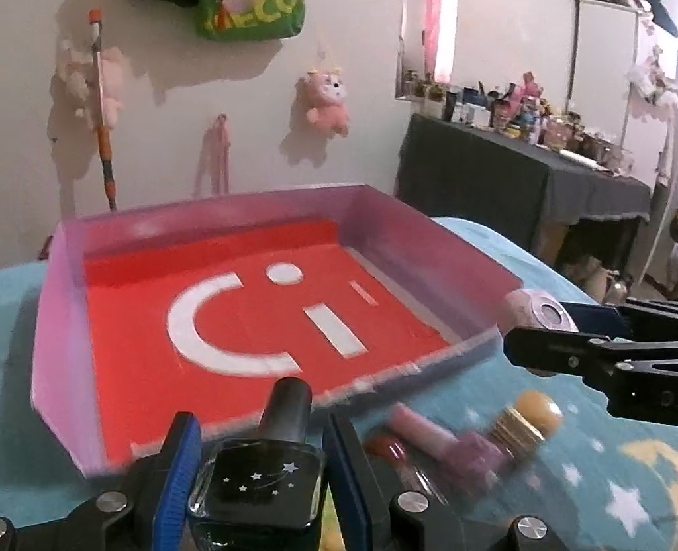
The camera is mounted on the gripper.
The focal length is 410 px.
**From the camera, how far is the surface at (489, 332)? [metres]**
Its depth is about 0.276 m.

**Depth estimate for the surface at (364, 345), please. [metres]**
Maybe 0.306 m.

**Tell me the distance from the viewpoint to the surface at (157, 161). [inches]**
46.8 in, roughly.

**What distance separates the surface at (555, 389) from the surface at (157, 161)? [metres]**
Just about 1.256 m.

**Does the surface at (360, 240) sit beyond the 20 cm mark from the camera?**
yes

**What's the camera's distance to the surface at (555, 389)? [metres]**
About 0.291 m from the camera.

